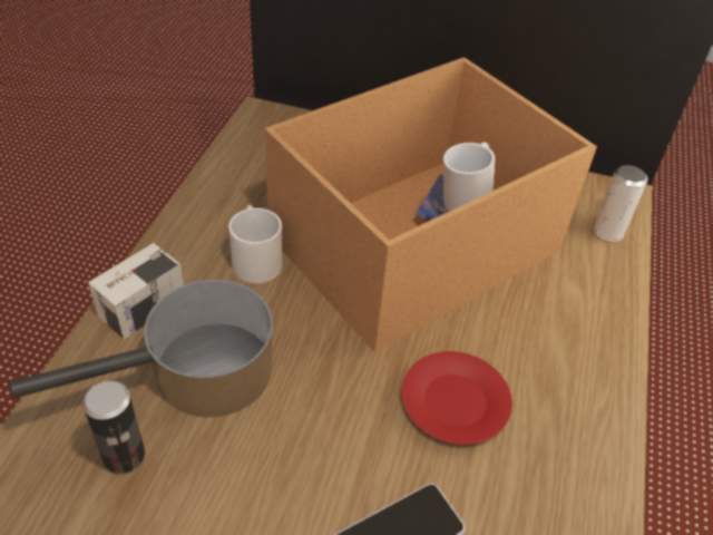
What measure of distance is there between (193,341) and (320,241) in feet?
0.780

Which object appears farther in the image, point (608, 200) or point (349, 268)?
point (608, 200)

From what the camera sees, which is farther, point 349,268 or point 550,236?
point 550,236

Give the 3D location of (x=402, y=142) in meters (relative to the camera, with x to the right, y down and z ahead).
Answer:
(0.082, -0.222, 1.311)

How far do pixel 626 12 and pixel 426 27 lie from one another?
1.166 feet

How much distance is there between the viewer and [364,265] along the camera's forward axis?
1016 millimetres

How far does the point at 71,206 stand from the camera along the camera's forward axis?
2511 mm

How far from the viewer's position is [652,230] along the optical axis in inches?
102.34

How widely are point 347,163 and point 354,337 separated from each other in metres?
0.313

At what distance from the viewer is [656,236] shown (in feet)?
8.452

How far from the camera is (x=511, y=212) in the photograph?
1.087m

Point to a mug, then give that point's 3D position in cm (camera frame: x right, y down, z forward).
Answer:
(256, 254), at (-15.3, -2.0, 113.9)

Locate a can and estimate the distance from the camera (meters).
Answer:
(619, 203), 1.235 meters

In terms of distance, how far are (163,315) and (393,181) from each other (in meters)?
0.523

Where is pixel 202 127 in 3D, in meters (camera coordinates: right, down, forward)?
(-0.596, -0.540, 2.868)

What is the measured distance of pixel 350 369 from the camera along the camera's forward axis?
107.6 centimetres

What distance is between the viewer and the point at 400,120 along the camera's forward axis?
1271 mm

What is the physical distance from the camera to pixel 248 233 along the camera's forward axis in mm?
1208

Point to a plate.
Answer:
(457, 397)

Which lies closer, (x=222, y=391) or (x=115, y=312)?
(x=222, y=391)
